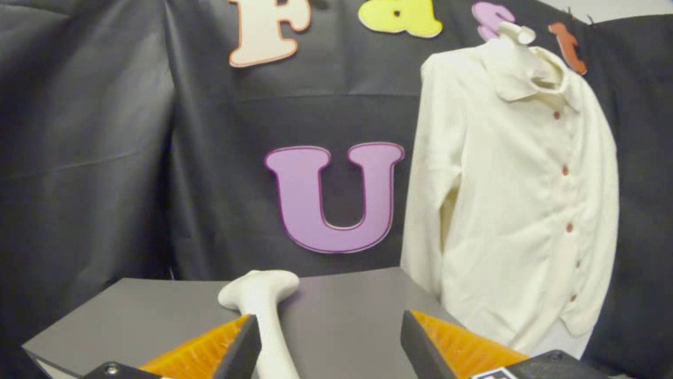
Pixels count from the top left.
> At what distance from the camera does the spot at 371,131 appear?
643 mm.
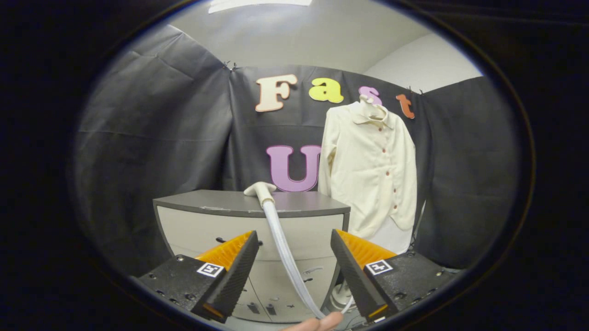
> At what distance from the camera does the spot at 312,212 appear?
318 mm.
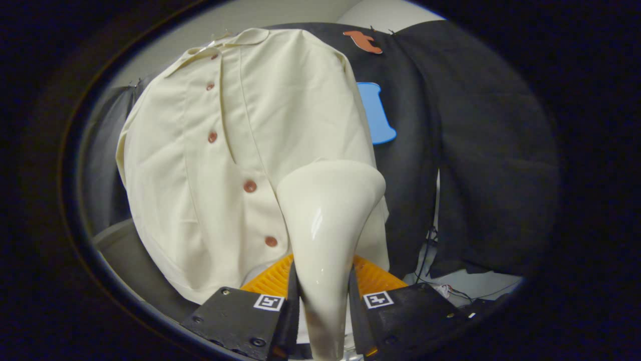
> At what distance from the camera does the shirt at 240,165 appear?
167 mm.
